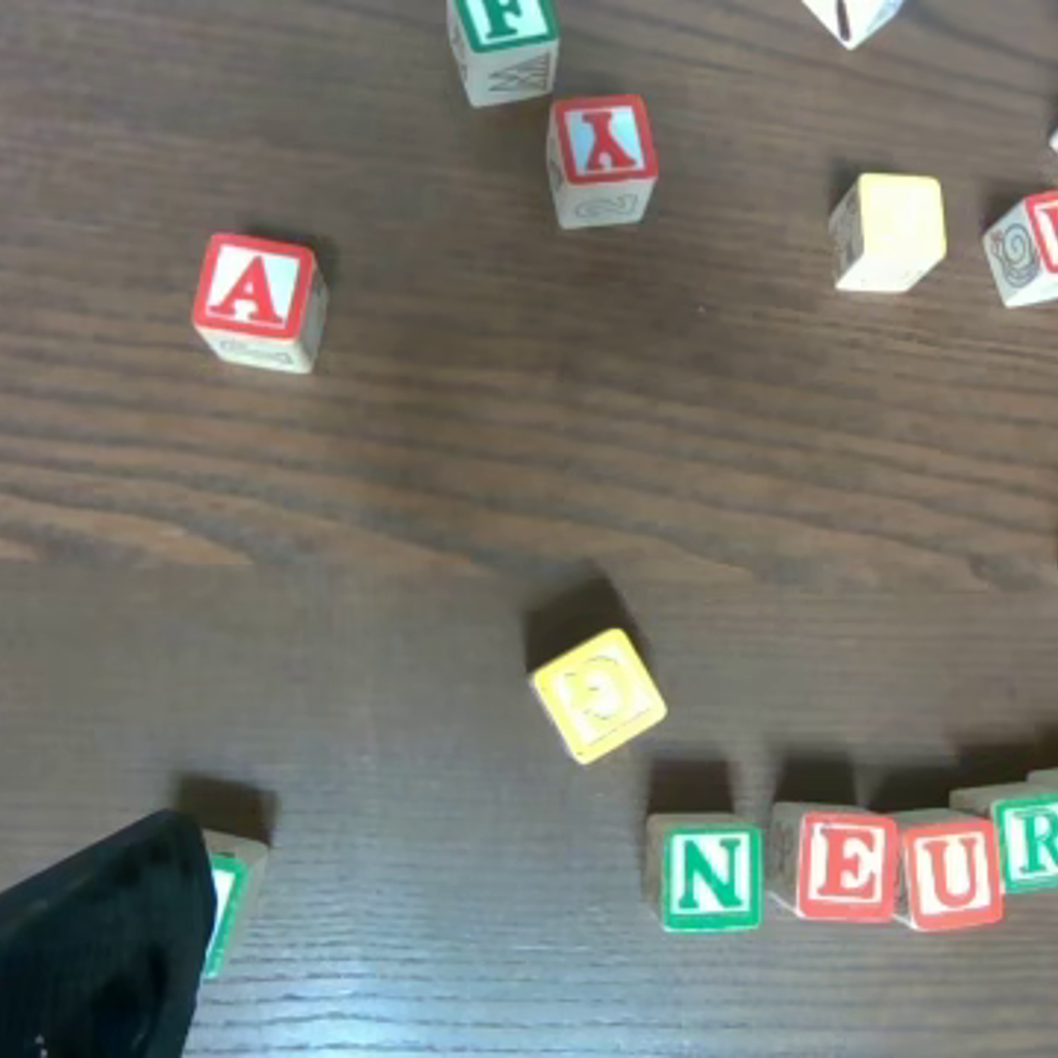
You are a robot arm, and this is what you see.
<question>I'm curious, is the yellow-sided cube near (x=595, y=689) wider than 0.07 metres? Write 1 for yes and 0 for no.</question>
<answer>0</answer>
<question>The red-edged cube near (x=603, y=151) narrower than 0.015 metres? Write 1 for yes and 0 for no.</question>
<answer>0</answer>
<question>Direction in the image for moving the yellow-sided cube near (x=595, y=689) to the red-edged cube near (x=603, y=151)? Answer up or down.</question>
<answer>up</answer>
